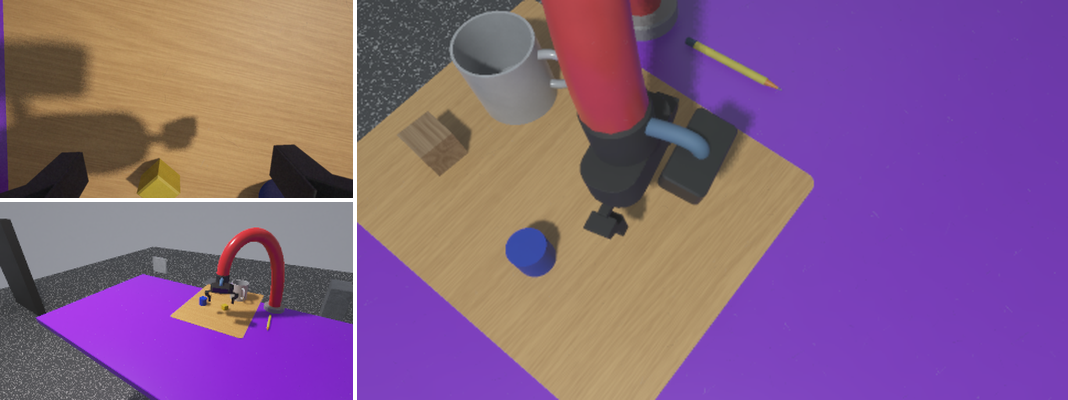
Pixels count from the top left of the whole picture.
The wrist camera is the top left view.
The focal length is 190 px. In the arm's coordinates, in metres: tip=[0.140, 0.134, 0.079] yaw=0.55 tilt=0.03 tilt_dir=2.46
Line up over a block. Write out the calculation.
Block: at (159, 182)
Going straight down, the gripper lands at: (177, 114)
Error right in the picture ~ -0.016 m
Error up in the picture ~ -0.044 m
Picture right, in the arm's axes = (cos(yaw), sin(yaw)) = (cos(0.55), sin(0.55)) = (0.853, 0.523)
Picture up, in the arm's axes = (-sin(yaw), cos(yaw)) = (-0.523, 0.853)
Move = error right * picture right + error up * picture up = -0.016 * (0.853, 0.523) + (-0.044) * (-0.523, 0.853) = (0.009, -0.046) m
New position = tip + move = (0.140, 0.134) + (0.009, -0.046) = (0.149, 0.088) m
Distance to move = sqrt(0.009**2 + (-0.046)**2) = 0.047 m
Lined up before the move (within 0.02 m)? 0.047 >= 0.02, so no
